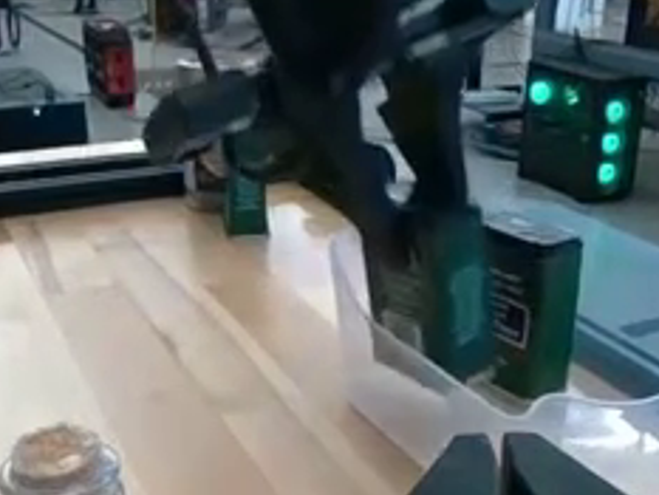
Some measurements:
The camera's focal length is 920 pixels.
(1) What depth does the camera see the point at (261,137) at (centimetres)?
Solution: 38.2
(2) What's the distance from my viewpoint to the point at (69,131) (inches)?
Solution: 100.5
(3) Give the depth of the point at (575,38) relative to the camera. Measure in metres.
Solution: 3.724
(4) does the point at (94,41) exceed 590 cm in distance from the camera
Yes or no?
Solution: No.
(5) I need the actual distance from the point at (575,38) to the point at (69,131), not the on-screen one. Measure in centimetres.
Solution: 213.0
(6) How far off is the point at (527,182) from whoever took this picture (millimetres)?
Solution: 3823
